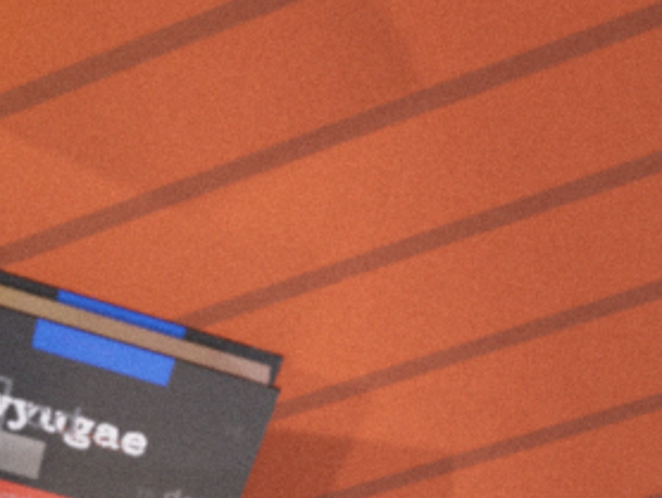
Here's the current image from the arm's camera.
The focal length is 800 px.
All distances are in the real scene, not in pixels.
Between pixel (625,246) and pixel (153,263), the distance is 2.6in.
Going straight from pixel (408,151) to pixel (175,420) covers 1.9in.
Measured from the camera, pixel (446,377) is 4.6in away.
